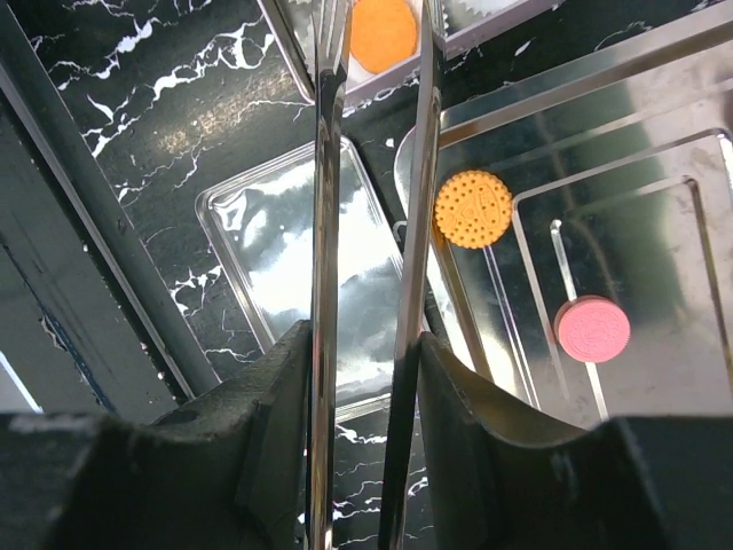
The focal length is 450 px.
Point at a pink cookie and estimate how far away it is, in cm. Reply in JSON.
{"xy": [591, 325], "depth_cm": 29.7}
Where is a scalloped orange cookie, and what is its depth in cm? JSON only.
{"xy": [474, 199], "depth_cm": 28.1}
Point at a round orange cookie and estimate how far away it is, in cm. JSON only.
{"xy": [383, 23], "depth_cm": 26.0}
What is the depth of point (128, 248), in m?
0.336
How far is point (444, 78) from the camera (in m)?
0.274
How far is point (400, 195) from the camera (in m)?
0.290
